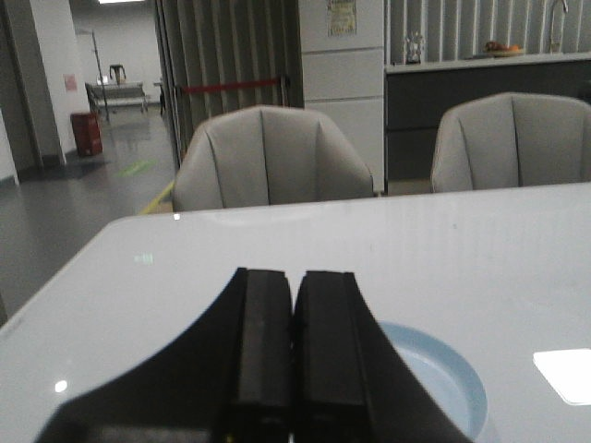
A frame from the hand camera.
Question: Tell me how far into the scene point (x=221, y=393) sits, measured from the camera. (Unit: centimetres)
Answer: 6.8cm

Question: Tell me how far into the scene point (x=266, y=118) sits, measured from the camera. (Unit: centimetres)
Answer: 118.7cm

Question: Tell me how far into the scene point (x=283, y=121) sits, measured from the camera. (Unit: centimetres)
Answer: 117.7cm

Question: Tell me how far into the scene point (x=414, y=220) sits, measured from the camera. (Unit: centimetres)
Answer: 77.9cm

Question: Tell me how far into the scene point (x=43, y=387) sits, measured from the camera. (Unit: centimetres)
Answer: 42.7cm

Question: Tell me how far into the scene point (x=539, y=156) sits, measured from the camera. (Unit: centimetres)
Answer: 107.9cm

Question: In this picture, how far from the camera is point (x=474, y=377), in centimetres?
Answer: 37.7cm

